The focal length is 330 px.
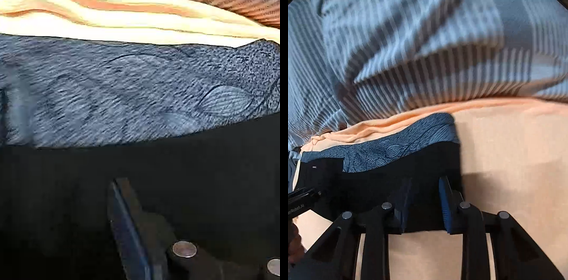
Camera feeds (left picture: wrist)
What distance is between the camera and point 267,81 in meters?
0.219

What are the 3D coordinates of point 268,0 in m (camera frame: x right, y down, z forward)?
(0.123, -0.115, 0.260)

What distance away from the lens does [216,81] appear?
0.681 feet

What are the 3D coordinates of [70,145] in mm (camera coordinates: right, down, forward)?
(-36, 3, 166)

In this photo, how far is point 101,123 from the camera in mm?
176

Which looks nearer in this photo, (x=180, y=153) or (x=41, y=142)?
(x=41, y=142)

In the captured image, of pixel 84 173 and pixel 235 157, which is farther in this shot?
pixel 235 157

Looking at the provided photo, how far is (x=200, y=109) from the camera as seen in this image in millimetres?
200

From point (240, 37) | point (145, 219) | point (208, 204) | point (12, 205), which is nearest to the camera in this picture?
point (145, 219)

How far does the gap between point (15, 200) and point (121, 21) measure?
153mm

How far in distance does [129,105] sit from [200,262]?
0.120m

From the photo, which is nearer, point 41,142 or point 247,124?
point 41,142

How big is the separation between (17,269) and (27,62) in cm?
11.2

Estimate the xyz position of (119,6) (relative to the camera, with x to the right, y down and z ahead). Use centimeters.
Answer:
(-1.2, -9.9, 23.1)

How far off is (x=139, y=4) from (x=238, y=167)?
0.137m

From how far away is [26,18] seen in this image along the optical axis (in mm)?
209

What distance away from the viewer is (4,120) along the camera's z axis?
158mm

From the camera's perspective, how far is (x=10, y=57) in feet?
0.553

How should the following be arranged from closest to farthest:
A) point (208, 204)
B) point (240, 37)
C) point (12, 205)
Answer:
point (12, 205) → point (208, 204) → point (240, 37)

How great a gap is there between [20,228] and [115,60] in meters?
0.113

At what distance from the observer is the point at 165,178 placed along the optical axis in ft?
0.595

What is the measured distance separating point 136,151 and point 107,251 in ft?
0.181

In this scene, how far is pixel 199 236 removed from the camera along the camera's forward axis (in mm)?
178
